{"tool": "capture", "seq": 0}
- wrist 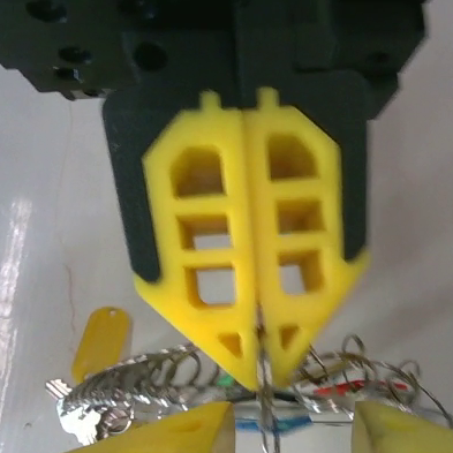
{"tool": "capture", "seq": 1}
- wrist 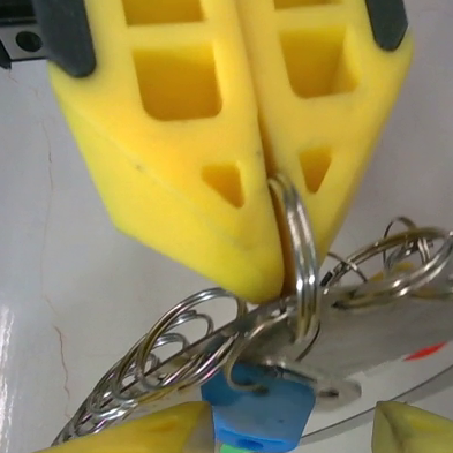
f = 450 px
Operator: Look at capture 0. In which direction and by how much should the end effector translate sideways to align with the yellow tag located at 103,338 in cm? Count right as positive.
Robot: -10.6
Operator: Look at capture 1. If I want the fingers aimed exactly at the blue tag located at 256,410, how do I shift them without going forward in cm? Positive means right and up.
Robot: -0.8, +0.3
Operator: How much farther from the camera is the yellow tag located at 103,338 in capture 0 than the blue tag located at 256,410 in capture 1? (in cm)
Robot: 15.9
